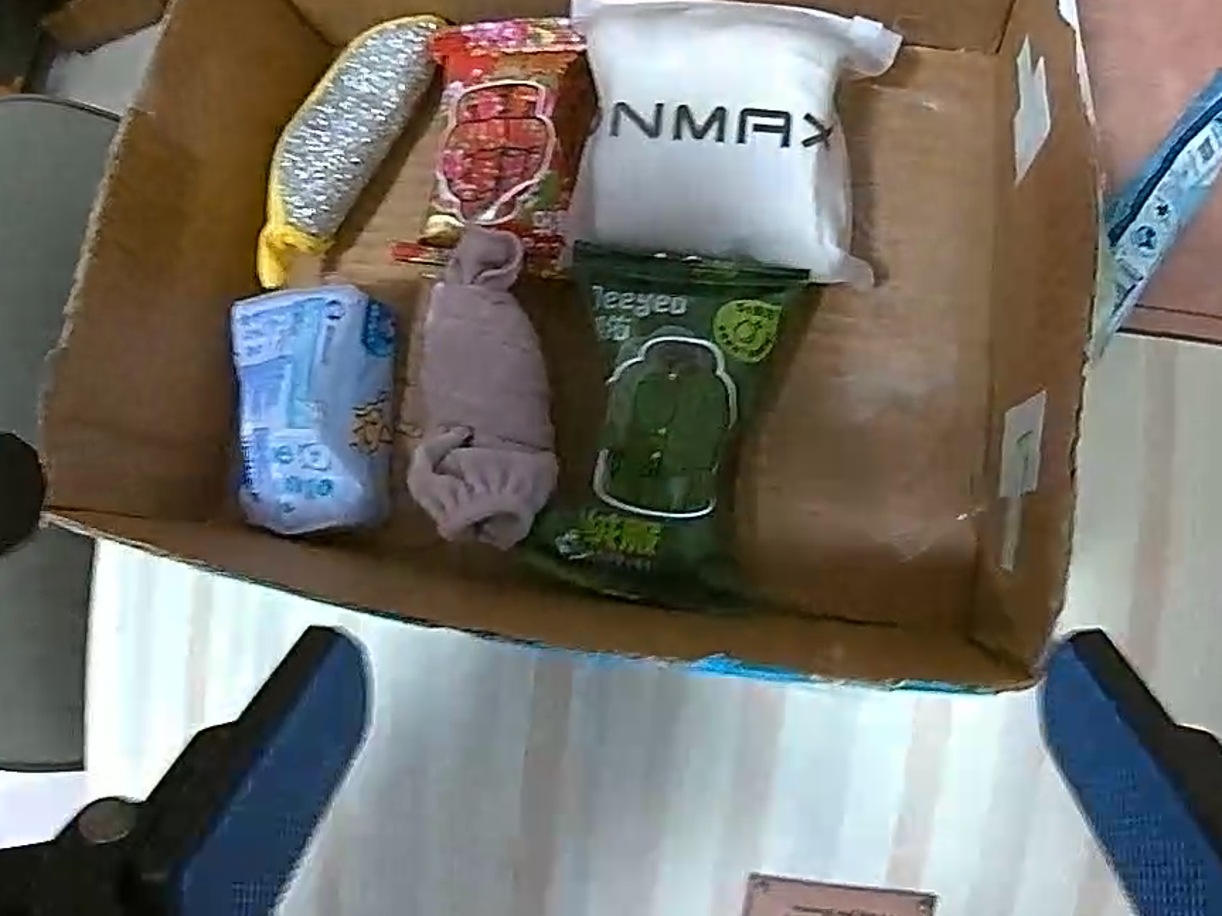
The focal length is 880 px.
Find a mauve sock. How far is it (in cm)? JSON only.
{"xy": [482, 405], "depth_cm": 30.3}
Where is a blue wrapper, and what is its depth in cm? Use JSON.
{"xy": [1187, 180], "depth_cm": 31.0}
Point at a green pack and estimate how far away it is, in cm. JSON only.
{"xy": [673, 419], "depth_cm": 28.2}
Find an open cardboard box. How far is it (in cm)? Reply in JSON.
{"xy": [1023, 310], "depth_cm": 27.7}
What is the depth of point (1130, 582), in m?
0.303
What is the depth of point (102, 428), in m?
0.280
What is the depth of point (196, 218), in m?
0.322
